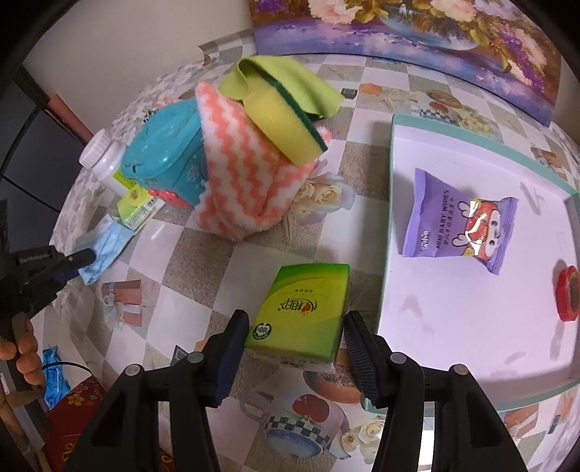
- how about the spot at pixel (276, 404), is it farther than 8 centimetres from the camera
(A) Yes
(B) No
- A
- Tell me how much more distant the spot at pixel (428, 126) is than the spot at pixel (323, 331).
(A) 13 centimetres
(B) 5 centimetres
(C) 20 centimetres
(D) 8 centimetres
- B
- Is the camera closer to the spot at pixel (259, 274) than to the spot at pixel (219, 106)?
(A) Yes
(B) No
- B
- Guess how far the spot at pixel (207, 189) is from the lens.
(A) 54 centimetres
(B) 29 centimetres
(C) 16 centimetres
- C
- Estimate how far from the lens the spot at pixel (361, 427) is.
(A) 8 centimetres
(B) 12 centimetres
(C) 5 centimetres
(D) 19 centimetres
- B
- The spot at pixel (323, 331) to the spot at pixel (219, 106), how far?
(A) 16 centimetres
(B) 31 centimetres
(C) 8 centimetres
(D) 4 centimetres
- A
